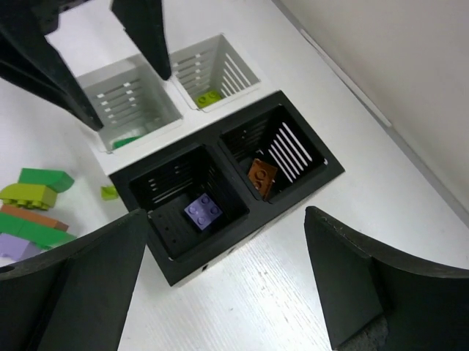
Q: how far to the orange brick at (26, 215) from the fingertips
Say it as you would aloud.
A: twenty-eight centimetres
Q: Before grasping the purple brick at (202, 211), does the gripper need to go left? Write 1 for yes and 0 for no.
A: 1
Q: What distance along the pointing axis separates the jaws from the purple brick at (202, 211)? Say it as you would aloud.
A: ten centimetres
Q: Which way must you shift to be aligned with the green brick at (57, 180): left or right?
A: left
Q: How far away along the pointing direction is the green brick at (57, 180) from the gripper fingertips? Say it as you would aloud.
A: thirteen centimetres
